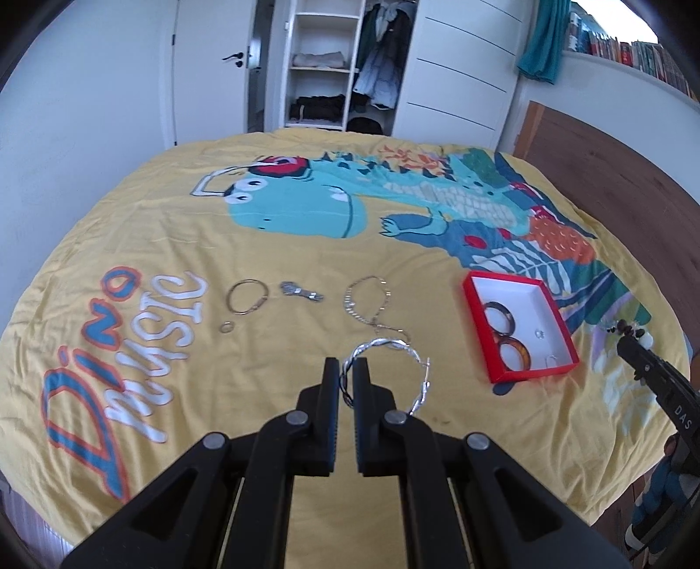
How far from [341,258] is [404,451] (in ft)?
1.396

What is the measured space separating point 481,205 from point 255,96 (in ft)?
5.347

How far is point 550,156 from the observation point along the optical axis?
3.102 feet

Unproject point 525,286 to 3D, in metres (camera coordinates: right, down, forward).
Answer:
(0.374, -0.018, 0.474)

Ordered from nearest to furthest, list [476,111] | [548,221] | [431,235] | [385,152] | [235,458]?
[235,458]
[431,235]
[548,221]
[385,152]
[476,111]

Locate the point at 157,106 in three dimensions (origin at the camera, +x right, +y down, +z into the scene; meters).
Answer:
(-1.532, -1.529, 1.345)

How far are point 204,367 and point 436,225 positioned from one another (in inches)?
22.08

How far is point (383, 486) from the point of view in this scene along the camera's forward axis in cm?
23.5

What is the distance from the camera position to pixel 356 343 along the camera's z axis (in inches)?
14.37

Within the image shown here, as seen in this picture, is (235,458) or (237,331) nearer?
(235,458)

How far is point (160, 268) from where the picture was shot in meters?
0.396

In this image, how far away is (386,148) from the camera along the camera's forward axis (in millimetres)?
1005

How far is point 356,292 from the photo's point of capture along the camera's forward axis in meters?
0.428

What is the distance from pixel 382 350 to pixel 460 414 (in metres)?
0.139

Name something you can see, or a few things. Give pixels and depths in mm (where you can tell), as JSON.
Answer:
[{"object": "yellow bedspread", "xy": [306, 245], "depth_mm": 486}, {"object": "twisted silver bangle", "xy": [385, 372]}]

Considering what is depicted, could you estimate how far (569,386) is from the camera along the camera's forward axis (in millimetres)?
330

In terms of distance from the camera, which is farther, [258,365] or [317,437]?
[258,365]

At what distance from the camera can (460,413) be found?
303 mm
